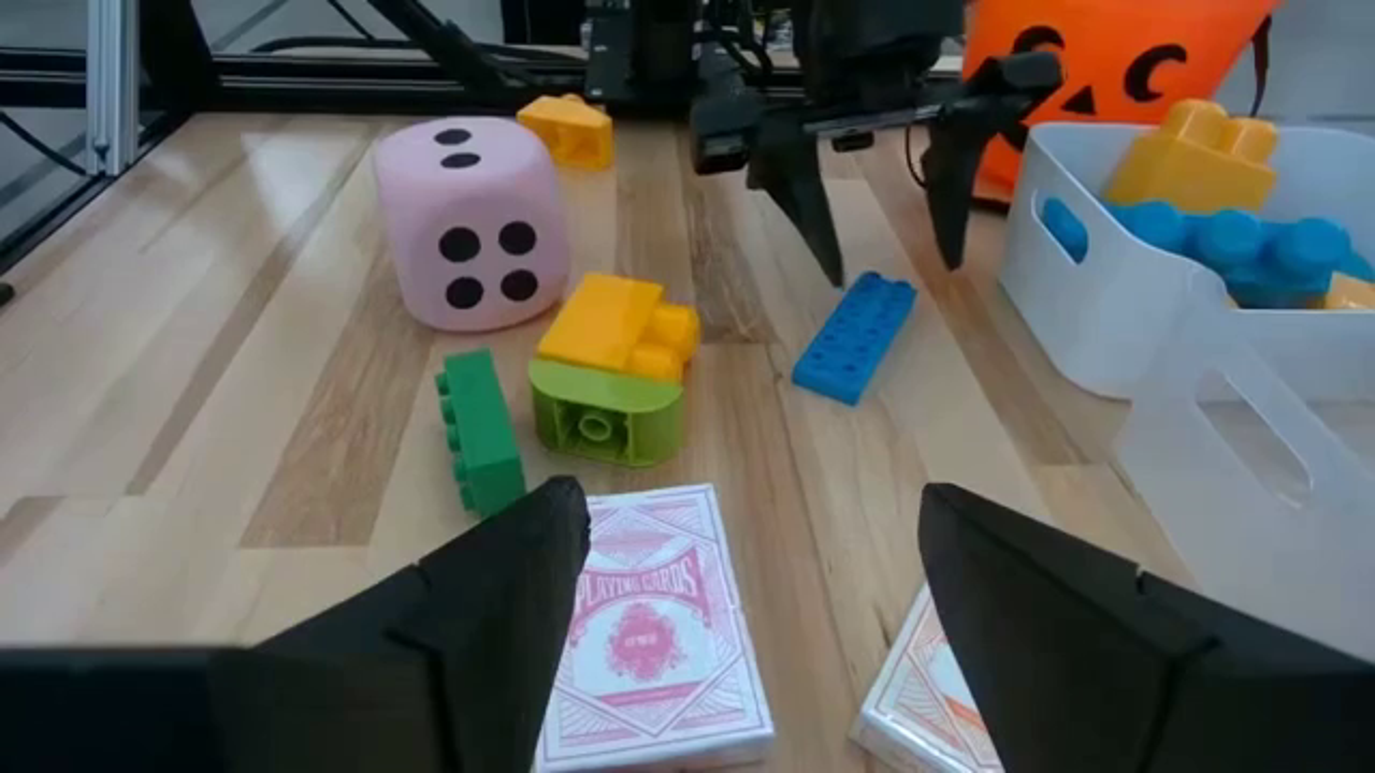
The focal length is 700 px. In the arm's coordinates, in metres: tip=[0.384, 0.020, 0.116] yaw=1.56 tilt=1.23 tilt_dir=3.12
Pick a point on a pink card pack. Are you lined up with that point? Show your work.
Pink card pack: pixel (656, 698)
Going straight down, the gripper lands: below the picture
Error right in the picture ≈ -0.015 m
Error up in the picture ≈ 0.023 m
Picture right, in the arm's axes = (cos(yaw), sin(yaw)) = (cos(1.56), sin(1.56)) = (0.011, 1.000)
Picture up, in the arm's axes = (-sin(yaw), cos(yaw)) = (-1.000, 0.011)
Move = error right × picture right + error up × picture up = -0.015 × (0.011, 1.000) + 0.023 × (-1.000, 0.011) = (-0.023, -0.015) m
New position = tip + move = (0.384, 0.020) + (-0.023, -0.015) = (0.361, 0.005) m
Distance to move = √((-0.023)² + (-0.015)²) = 0.027 m
Lined up (within 0.02 m)? 0.027 ≥ 0.02, so no
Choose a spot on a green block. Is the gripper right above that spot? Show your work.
Green block: pixel (488, 473)
Going straight down, the gripper lands: below the picture
Error right in the picture ≈ -0.077 m
Error up in the picture ≈ 0.096 m
Picture right, in the arm's axes = (cos(yaw), sin(yaw)) = (cos(1.56), sin(1.56)) = (0.011, 1.000)
Picture up, in the arm's axes = (-sin(yaw), cos(yaw)) = (-1.000, 0.011)
Move = error right × picture right + error up × picture up = -0.077 × (0.011, 1.000) + 0.096 × (-1.000, 0.011) = (-0.097, -0.076) m
New position = tip + move = (0.384, 0.020) + (-0.097, -0.076) = (0.287, -0.056) m
Distance to move = √((-0.097)² + (-0.076)²) = 0.123 m
Lined up (within 0.02 m)? 0.123 ≥ 0.02, so no
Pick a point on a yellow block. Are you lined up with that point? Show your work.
Yellow block: pixel (1195, 164)
Going straight down, the gripper lands: below the picture
Error right in the picture ≈ 0.243 m
Error up in the picture ≈ 0.265 m
Picture right, in the arm's axes = (cos(yaw), sin(yaw)) = (cos(1.56), sin(1.56)) = (0.011, 1.000)
Picture up, in the arm's axes = (-sin(yaw), cos(yaw)) = (-1.000, 0.011)
Move = error right × picture right + error up × picture up = 0.243 × (0.011, 1.000) + 0.265 × (-1.000, 0.011) = (-0.262, 0.246) m
New position = tip + move = (0.384, 0.020) + (-0.262, 0.246) = (0.122, 0.266) m
Distance to move = √((-0.262)² + 0.246²) = 0.359 m
Lined up (within 0.02 m)? 0.359 ≥ 0.02, so no
